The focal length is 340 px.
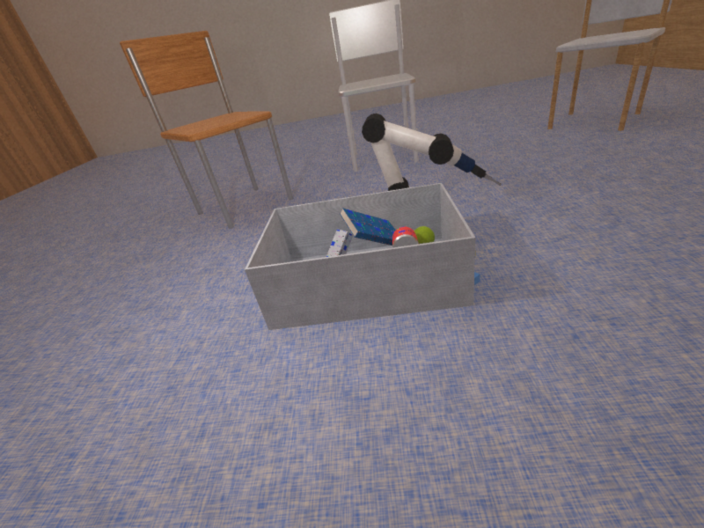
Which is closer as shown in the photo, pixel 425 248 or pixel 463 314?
pixel 425 248

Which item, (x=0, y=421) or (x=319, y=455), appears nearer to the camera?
(x=319, y=455)

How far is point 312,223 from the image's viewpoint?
4.178 ft

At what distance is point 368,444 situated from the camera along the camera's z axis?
687 millimetres

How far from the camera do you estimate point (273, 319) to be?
3.304 feet

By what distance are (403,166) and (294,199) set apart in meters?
0.693

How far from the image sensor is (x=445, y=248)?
87.2 cm

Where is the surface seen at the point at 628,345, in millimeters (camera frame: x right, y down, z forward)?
(626, 184, 779)

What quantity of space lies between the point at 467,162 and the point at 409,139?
8.97 inches

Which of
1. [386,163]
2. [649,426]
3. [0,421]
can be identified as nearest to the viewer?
[649,426]

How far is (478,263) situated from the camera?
1.135 meters

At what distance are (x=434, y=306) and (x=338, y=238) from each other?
1.291 ft

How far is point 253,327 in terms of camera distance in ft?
3.448

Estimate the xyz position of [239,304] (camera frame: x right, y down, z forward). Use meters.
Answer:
(-0.380, 0.136, 1.168)

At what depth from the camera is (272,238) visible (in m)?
1.159

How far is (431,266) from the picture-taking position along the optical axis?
2.957 feet

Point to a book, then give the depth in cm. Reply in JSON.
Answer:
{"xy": [369, 227], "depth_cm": 105.5}

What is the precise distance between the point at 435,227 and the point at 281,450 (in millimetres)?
893
